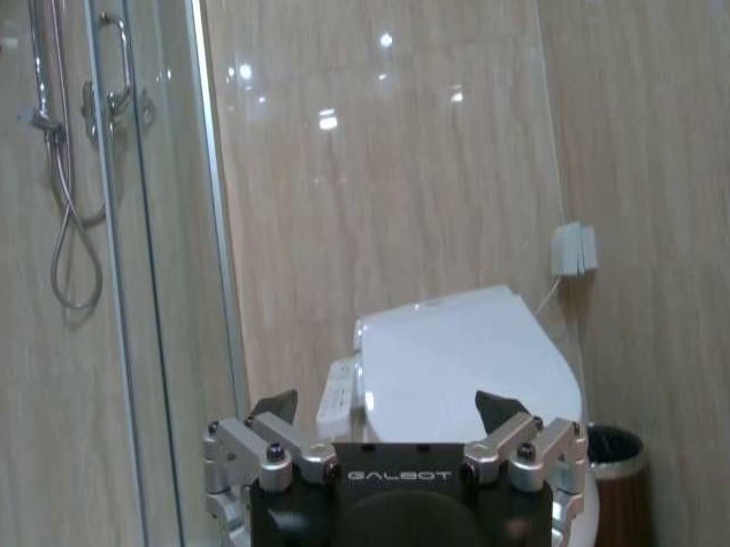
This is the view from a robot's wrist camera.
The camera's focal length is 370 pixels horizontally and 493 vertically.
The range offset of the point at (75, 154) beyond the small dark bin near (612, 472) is 0.38 meters.
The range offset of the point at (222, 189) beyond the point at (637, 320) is 0.29 meters.
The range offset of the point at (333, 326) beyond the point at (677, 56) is 0.45 meters.
